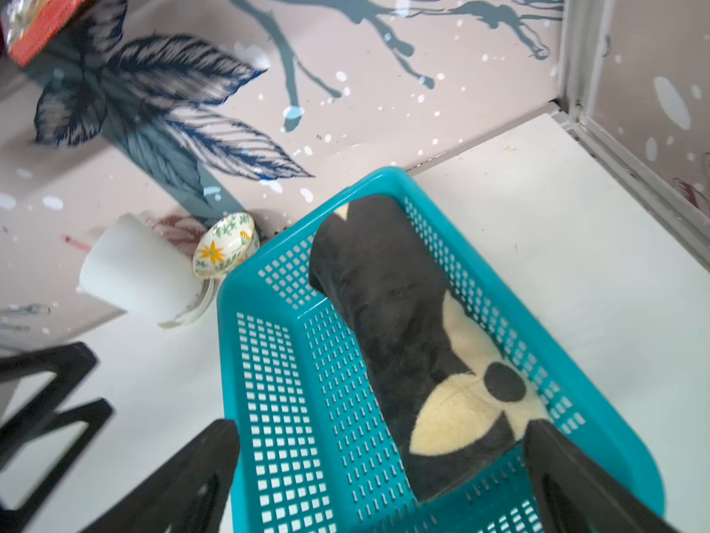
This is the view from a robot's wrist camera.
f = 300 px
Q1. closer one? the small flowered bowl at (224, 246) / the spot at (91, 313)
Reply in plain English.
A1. Should be the small flowered bowl at (224, 246).

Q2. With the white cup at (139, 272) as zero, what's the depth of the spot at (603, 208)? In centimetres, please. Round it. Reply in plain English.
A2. Approximately -9cm.

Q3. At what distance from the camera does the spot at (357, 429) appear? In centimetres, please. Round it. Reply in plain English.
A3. The spot at (357, 429) sits about 32cm away.

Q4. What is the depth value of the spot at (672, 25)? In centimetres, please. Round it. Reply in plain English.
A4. Roughly 28cm.

